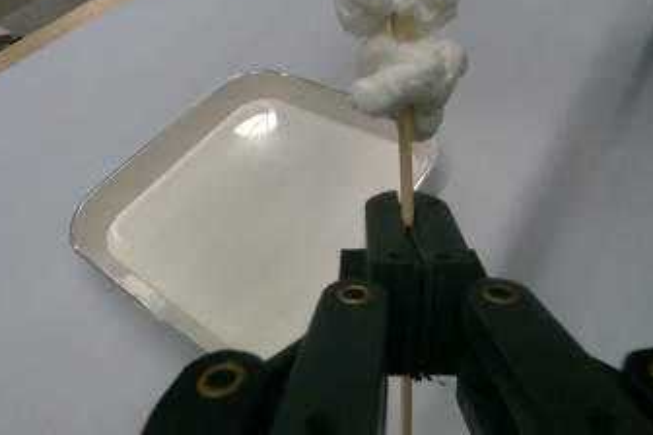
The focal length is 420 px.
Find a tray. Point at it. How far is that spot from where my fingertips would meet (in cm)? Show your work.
Where the fingertips would meet: at (395, 230), depth ~ 11.4 cm
Tray: at (240, 232), depth ~ 21.5 cm
Forward = object depth - fingertip depth = 21.5 - 11.4 = 10.1 cm
Right of the fingertips ~ -7.1 cm
Down from the fingertips ~ 0.8 cm
Total distance = sqrt(forward**2 + right**2 + down**2) = sqrt(10.1**2 + (-7.1)**2 + 0.8**2) = 12.4 cm
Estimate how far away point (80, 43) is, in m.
0.365
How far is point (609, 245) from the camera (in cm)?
18.5
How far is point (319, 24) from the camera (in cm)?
33.2
